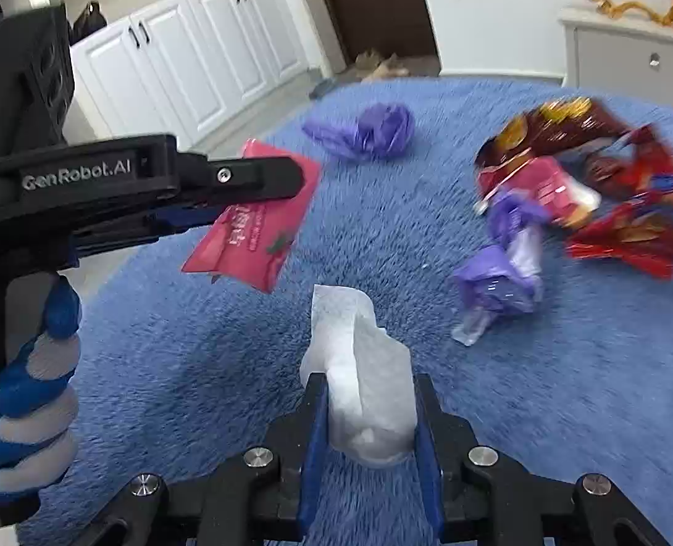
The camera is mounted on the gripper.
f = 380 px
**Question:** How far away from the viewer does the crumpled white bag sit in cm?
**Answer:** Roughly 11 cm from the viewpoint.

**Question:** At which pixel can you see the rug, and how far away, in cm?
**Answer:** 653,416, 10 cm

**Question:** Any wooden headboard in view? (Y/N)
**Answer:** N

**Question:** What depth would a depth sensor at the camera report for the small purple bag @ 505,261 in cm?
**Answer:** It's roughly 15 cm from the lens.

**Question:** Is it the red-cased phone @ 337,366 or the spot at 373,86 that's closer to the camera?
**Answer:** I can't see the red-cased phone here.

